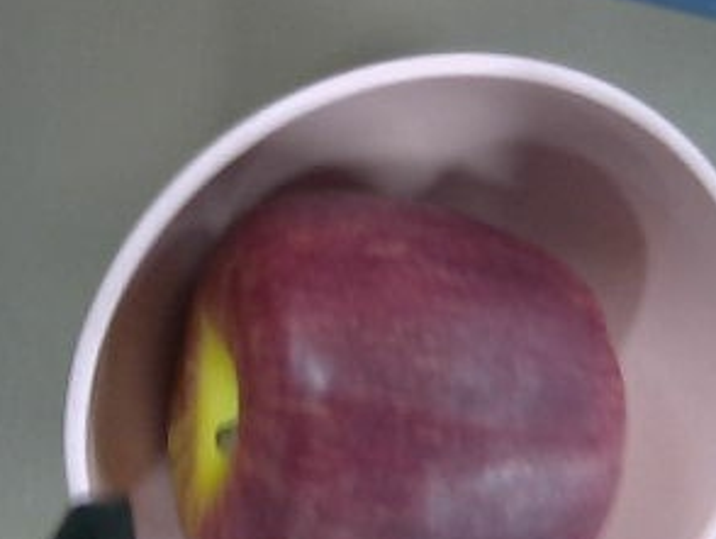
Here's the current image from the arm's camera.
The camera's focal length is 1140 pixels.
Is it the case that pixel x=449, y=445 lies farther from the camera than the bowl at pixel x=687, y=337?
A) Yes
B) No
B
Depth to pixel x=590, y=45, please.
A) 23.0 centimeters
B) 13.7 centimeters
A
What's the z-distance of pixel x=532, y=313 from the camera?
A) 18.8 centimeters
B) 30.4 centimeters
A
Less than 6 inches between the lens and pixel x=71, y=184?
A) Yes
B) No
B
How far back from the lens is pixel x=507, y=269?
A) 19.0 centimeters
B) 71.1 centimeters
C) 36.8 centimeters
A
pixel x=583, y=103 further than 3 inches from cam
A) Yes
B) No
A
